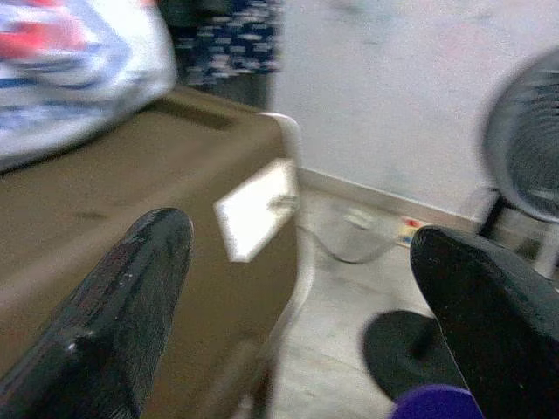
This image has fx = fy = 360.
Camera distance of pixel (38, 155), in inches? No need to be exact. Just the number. 10
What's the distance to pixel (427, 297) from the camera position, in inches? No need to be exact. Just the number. 4
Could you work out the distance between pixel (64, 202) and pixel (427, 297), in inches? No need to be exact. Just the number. 8
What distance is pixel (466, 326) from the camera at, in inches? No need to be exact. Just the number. 3
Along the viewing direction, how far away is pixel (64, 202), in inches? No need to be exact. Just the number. 9
